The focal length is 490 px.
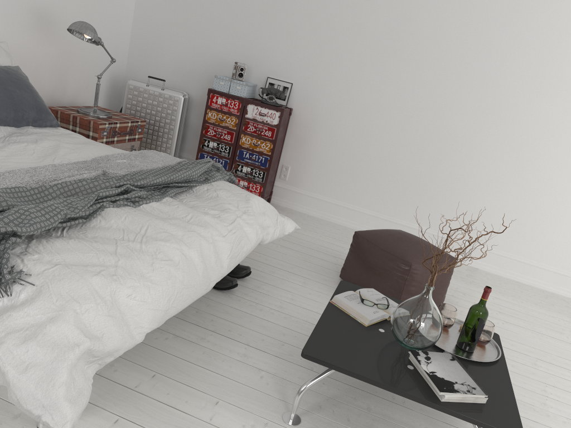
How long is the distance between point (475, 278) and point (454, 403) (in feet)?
8.42

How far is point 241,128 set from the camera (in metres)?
4.52

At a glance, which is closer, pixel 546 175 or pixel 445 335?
pixel 445 335

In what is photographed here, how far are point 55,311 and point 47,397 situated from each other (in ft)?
0.85

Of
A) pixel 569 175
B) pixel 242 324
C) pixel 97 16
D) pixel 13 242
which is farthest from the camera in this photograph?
pixel 97 16

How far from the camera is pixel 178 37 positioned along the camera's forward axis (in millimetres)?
4816

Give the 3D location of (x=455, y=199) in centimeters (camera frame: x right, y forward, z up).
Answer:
(151, 438, 13)

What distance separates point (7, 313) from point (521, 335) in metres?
3.04

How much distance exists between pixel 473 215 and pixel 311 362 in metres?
2.61

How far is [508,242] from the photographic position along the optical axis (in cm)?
433

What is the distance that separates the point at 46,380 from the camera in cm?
129

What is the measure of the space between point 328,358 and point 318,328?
21cm

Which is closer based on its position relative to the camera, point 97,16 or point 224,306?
point 224,306

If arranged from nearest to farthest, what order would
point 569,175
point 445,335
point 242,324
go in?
point 445,335 < point 242,324 < point 569,175

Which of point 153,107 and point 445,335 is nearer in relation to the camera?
point 445,335

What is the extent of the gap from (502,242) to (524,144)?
2.84 feet

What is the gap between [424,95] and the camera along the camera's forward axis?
427cm

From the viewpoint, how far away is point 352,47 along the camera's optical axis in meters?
4.36

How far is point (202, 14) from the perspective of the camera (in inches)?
185

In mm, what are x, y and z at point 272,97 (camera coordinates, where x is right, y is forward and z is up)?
(-118, 4466, 1055)

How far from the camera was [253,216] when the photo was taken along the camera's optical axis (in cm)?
276

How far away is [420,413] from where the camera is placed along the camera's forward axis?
220 cm

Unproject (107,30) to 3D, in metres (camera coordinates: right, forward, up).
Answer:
(-1.66, 4.62, 1.71)
